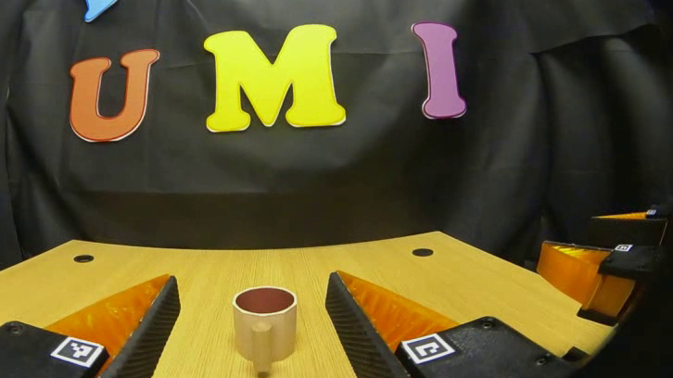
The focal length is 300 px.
**Question:** Compare the depth of the wooden desktop at [223, 271] and the beige cup at [265, 326]; which is closer to the camera?
**Answer:** beige cup

**Question:** Tell me the distance from the camera to the spot at [249, 209]. Use cm. Number only.
**Answer:** 68.6

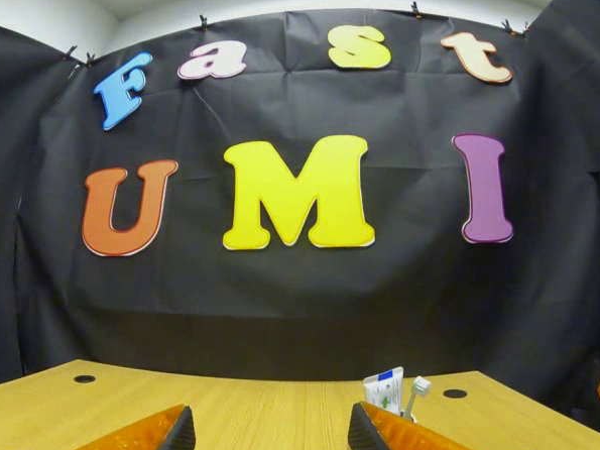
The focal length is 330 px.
**Question:** Compare the depth of the spot at [436, 111] and the spot at [316, 352]; which is closer to the camera?
**Answer:** spot at [316, 352]

**Question:** Tell me the distance from the camera to the spot at [317, 185]. Use cm. Number only.
**Answer:** 51.7

